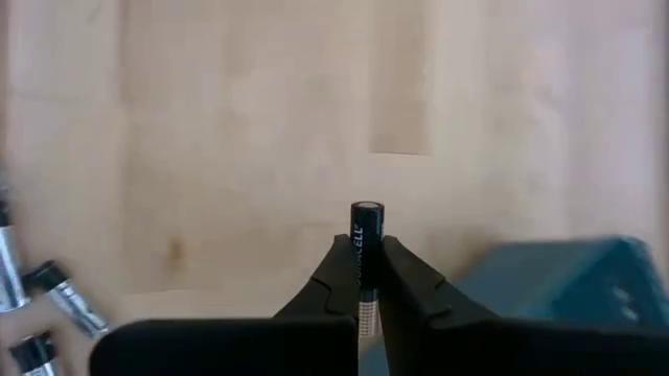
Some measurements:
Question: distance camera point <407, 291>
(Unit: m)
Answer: 0.071 m or so.

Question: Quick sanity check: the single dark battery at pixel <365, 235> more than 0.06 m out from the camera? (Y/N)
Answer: Y.

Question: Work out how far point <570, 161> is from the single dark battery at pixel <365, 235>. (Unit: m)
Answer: The distance is about 0.278 m.

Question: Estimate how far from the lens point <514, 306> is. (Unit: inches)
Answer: 6.8 in or so.

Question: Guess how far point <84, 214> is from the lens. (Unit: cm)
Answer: Somewhere near 16.7 cm.

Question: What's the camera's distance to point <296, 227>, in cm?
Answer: It's 20.6 cm away.

